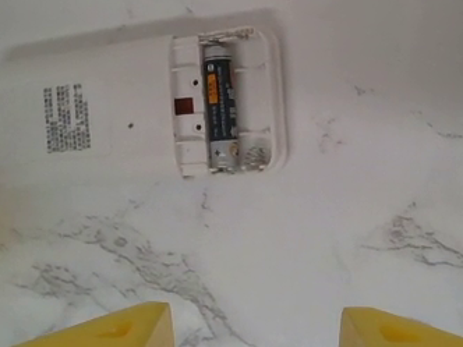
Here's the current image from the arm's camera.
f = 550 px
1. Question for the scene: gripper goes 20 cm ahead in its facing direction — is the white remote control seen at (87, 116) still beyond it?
No
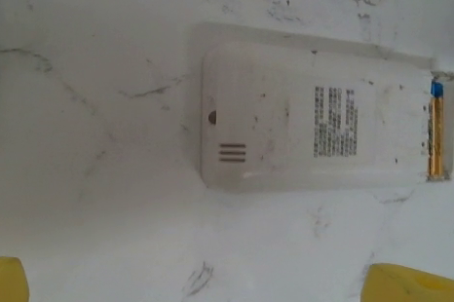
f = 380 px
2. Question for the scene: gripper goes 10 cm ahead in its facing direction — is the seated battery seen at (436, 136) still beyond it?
No
